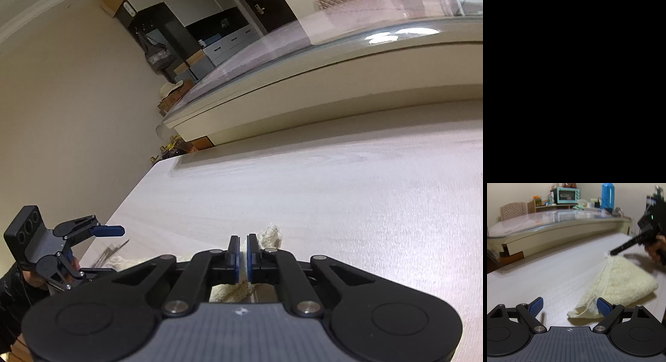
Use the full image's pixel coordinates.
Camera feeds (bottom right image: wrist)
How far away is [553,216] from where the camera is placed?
1.550 feet

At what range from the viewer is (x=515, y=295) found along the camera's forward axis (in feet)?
0.611

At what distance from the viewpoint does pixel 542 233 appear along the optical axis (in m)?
0.301

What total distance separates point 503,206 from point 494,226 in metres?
0.995

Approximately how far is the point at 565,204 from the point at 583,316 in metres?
1.780

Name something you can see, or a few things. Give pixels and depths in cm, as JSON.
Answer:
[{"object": "cream towel", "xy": [622, 279], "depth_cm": 17.9}, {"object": "pale table", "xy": [541, 279], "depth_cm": 23.0}, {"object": "chair", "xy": [513, 210], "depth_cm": 109.8}, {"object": "teal oven", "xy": [568, 194], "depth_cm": 138.1}, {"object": "blue bottle", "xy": [608, 195], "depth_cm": 69.9}]

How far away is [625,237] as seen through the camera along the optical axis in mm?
522

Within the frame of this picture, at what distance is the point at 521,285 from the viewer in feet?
0.687

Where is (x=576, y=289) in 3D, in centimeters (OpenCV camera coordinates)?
(0.1, 3.5, 20.8)

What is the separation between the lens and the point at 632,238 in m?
0.262

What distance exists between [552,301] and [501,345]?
0.148m

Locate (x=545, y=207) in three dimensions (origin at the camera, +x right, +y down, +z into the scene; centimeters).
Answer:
(-46.4, -101.7, 133.7)

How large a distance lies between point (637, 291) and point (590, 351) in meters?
0.146

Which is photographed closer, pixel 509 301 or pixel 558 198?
pixel 509 301

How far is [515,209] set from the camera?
1120 mm

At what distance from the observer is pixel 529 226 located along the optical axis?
0.290 m

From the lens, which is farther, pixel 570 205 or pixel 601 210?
pixel 570 205

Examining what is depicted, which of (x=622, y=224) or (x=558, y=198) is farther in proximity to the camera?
(x=558, y=198)
